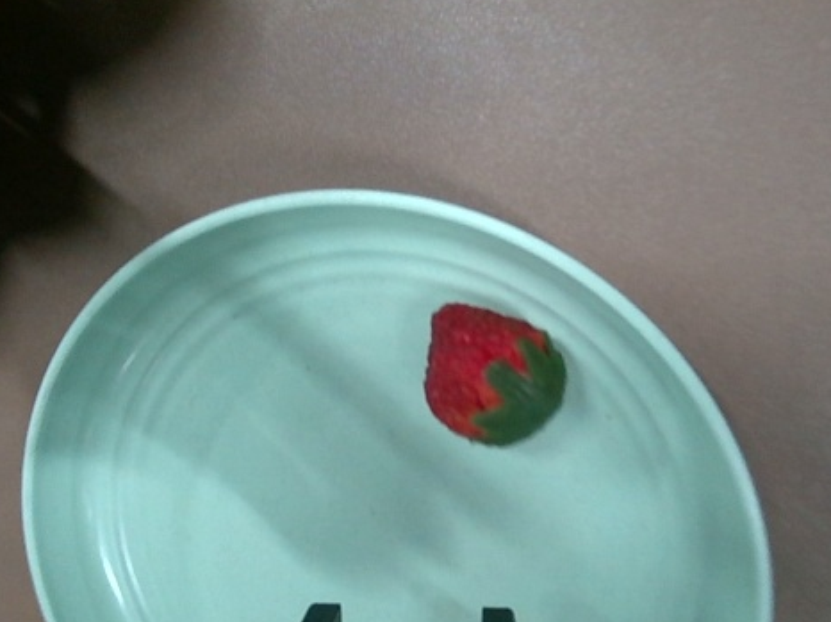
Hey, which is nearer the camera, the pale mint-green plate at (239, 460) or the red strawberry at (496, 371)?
the red strawberry
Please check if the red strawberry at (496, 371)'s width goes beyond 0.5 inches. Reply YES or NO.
YES
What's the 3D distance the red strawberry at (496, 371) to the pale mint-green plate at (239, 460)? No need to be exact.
4 inches
